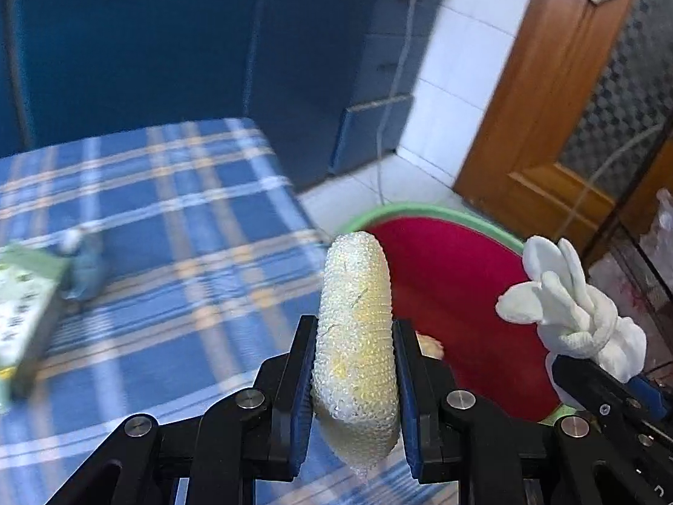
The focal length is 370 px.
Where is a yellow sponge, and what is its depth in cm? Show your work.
Position in the image: (354, 350)
Edge pixels: (315, 359), (394, 353)
Apparent size = √((394 − 315)² + (359 − 353)²) = 79 px
Real size ≈ 2.1 cm
Depth = focal length × real size ÷ apparent size = 370 × 2.1 ÷ 79 = 9.8 cm
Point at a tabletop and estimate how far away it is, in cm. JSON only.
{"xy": [157, 241], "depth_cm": 23.0}
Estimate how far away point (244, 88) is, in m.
0.732
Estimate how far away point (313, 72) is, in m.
0.870
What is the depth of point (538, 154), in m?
1.105
